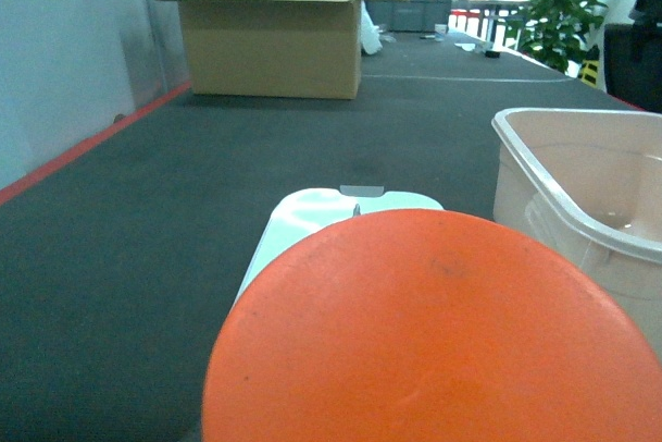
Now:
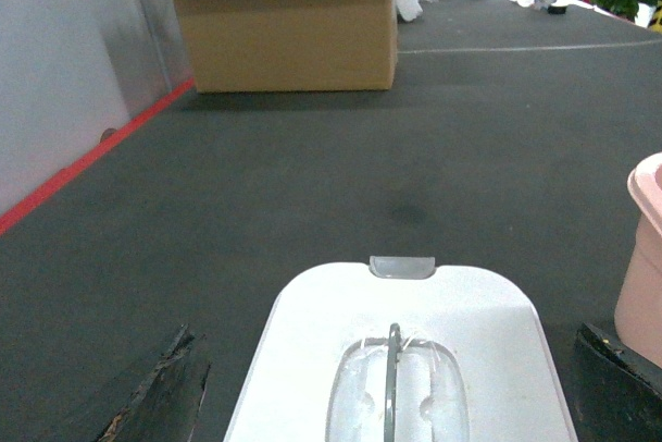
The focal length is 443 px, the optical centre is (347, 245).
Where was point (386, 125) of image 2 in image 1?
[350, 121]
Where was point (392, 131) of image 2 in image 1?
[356, 125]
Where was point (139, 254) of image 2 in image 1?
[167, 187]
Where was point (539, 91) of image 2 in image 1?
[470, 106]
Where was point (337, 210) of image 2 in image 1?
[314, 167]
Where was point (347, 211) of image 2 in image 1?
[322, 168]
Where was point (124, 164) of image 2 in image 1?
[140, 137]
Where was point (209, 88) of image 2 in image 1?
[203, 91]
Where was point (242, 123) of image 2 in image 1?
[234, 116]
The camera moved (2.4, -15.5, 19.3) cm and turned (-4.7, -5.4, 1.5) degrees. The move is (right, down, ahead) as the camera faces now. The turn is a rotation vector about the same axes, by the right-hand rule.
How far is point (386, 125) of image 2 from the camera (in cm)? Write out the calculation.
Same point in image 1: (350, 121)
Lens distortion: small
With the camera's turn undone = (350, 121) rotated by (4.7, 5.4, -1.5) degrees = (389, 79)
Disparity in y = 79 - 125 = -46 px
Pixels from centre = 79 - 245 = -166 px
Depth = (focal length · move down - pixels from centre · move ahead) / disparity = (443 · (-15.5) - (-166) · 19.3) / (-46) = (-6866.5 - (-3203.8)) / (-46) = -3662.7 / (-46) = 79.6 cm
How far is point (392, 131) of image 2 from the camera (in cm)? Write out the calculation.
Same point in image 1: (356, 125)
Lens distortion: small
With the camera's turn undone = (356, 125) rotated by (4.7, 5.4, -1.5) degrees = (395, 83)
Disparity in y = 83 - 131 = -48 px
Pixels from centre = 83 - 245 = -162 px
Depth = (focal length · move down - pixels from centre · move ahead) / disparity = (443 · (-15.5) - (-162) · 19.3) / (-48) = (-6866.5 - (-3126.6)) / (-48) = -3739.9 / (-48) = 77.9 cm
